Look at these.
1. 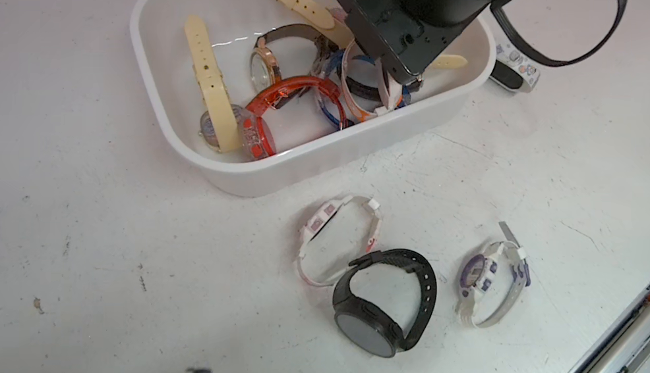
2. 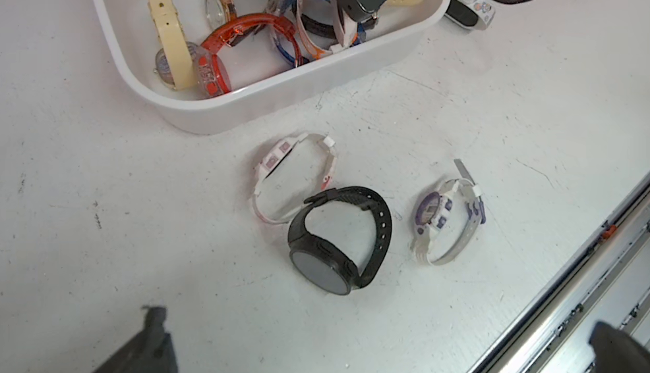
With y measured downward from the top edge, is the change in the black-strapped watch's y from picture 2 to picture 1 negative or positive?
positive
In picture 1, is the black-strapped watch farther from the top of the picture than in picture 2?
yes
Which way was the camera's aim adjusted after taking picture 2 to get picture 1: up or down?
up
